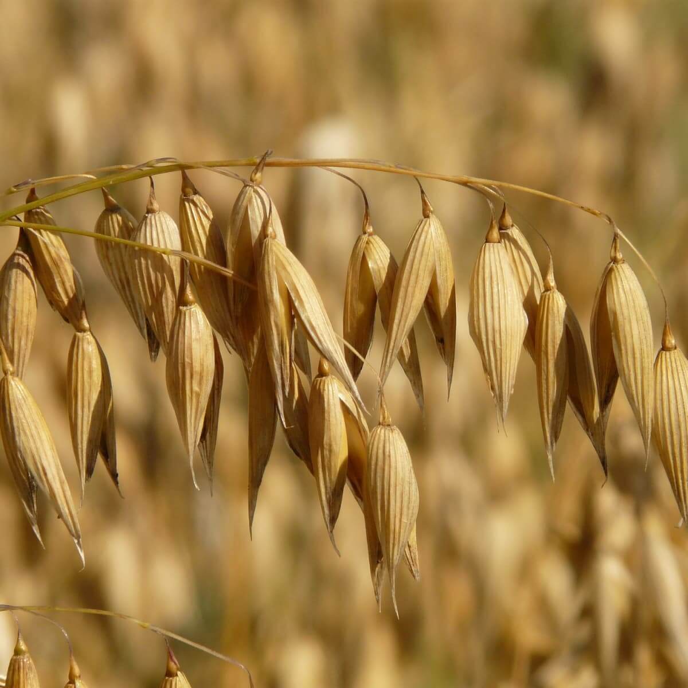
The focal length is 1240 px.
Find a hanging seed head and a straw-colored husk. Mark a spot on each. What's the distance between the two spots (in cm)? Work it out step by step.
Hanging seed head: pixel (623, 341), depth: about 14.2 cm
Straw-colored husk: pixel (190, 370), depth: about 13.9 cm
Gap in the image plane: about 4.9 cm
Depth gap = 14.2 - 13.9 = 0.3 cm
Straight-line distance = sqrt(gap in the image plane^2 + depth gap^2) = sqrt(4.9^2 + 0.3^2) = 4.9 cm
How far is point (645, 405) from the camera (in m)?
0.140
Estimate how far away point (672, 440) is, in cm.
14.3
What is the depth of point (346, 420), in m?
0.143
